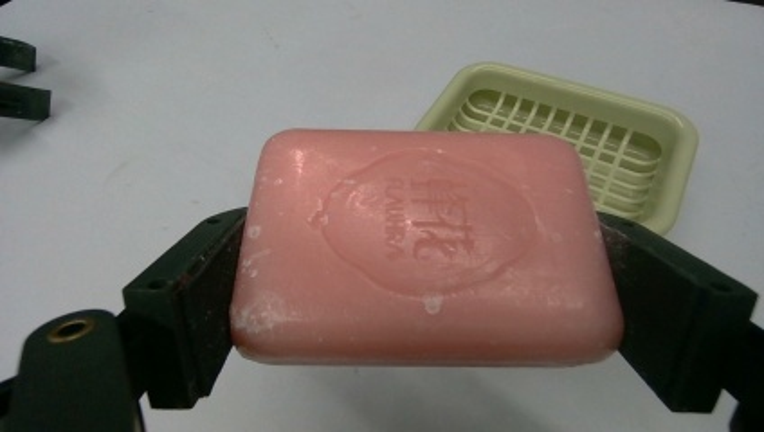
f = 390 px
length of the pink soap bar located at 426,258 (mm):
72
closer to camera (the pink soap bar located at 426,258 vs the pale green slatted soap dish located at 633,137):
pink soap bar
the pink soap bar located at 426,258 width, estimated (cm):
5
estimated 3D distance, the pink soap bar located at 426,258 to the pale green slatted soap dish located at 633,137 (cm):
18
